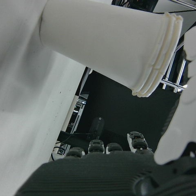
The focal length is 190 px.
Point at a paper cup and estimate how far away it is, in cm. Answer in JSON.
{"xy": [106, 45], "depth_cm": 16.2}
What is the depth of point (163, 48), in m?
0.154
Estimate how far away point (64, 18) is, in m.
0.165
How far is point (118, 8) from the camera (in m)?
0.166
